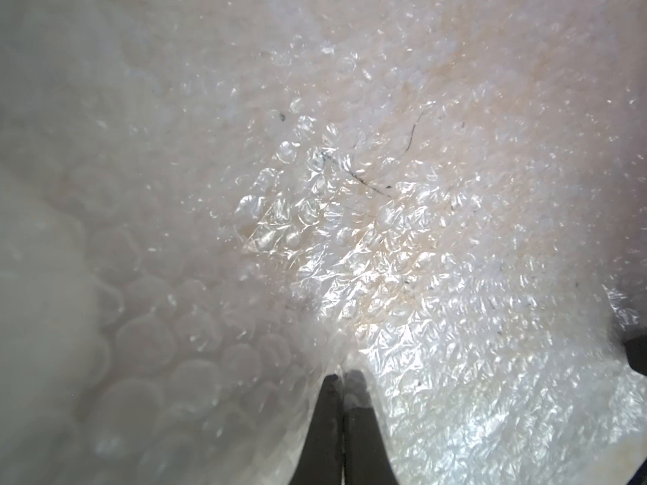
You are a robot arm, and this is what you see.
### Could you figure out which of pixel <460, 13> and pixel <48, 159> is farther away?
Pixel <460, 13>.

### From the camera, how far is pixel <525, 28>?
About 13.9 centimeters.

### What's the depth to pixel <183, 32>?
About 9.6 centimeters.

### Estimate, in the real 3D scene, the distance from pixel <454, 135> to pixel <525, 28>.
About 7.1 centimeters.

### What distance separates pixel <530, 1> from the camera?
About 14.0 centimeters.

